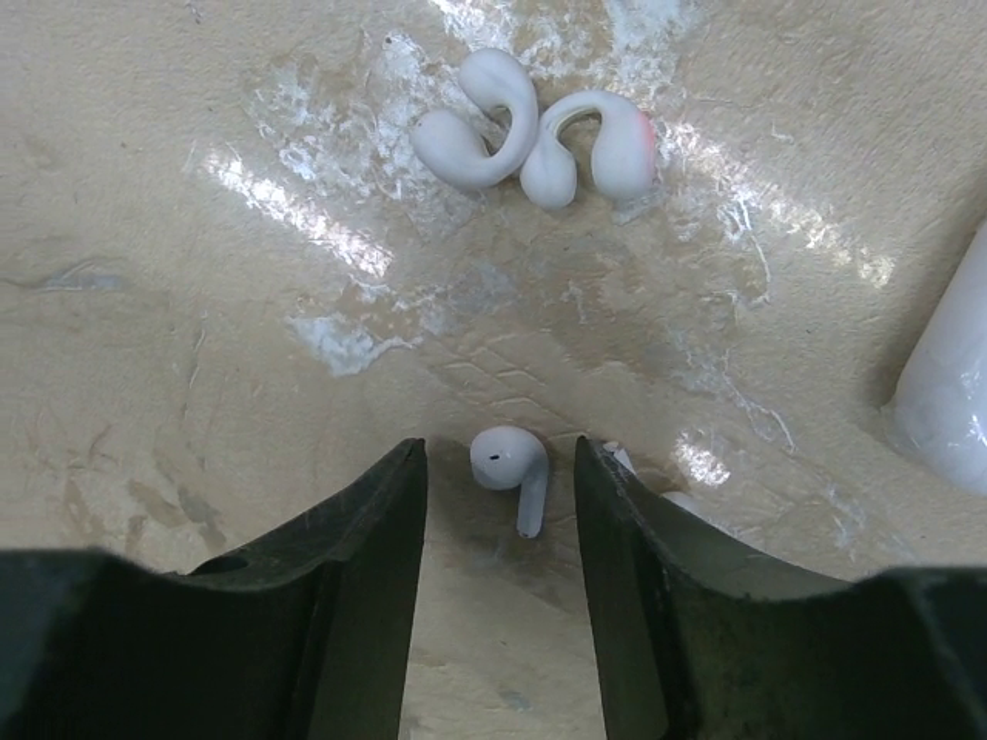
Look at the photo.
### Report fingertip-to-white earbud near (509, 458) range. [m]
0.003m.

